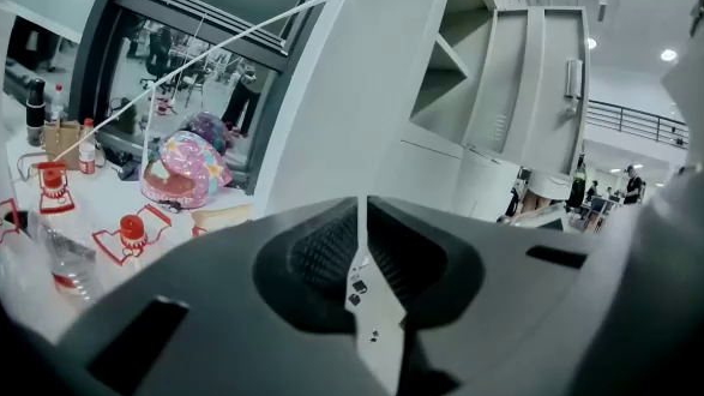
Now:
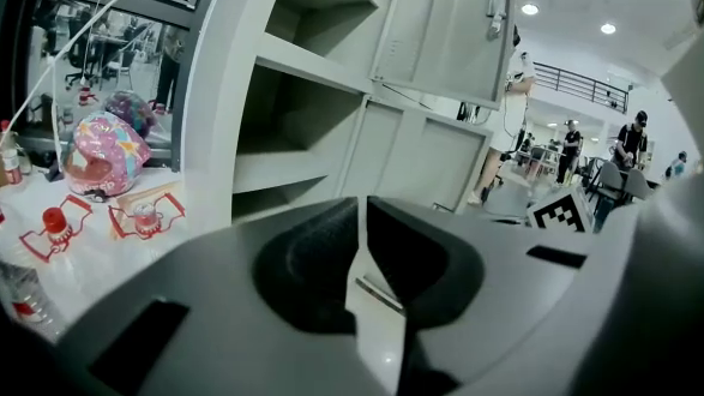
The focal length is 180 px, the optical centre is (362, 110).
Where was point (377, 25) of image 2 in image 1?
[466, 95]
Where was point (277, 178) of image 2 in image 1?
hidden
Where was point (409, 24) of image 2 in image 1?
[498, 98]
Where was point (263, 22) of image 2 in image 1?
[408, 114]
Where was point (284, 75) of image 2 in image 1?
hidden
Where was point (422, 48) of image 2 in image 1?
[511, 123]
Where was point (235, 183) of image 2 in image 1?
hidden
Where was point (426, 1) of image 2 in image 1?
[513, 78]
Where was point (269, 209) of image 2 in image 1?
hidden
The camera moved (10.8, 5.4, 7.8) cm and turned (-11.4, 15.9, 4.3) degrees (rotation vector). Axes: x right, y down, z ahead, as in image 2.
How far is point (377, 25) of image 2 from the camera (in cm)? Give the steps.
Same point in image 1: (466, 95)
Lens distortion: too large to triangulate
Depth ~ 41.0 cm
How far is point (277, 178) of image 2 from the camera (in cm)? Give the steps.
Same point in image 1: hidden, so can't triangulate
Depth ~ 32.3 cm
